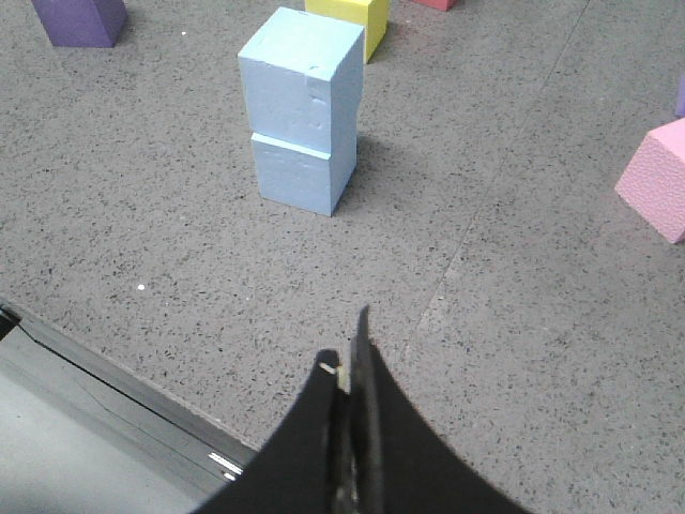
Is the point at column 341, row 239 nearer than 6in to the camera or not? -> nope
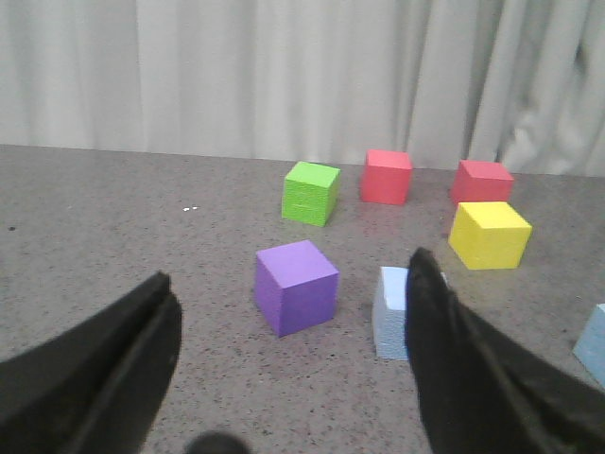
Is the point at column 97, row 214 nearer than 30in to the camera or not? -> yep
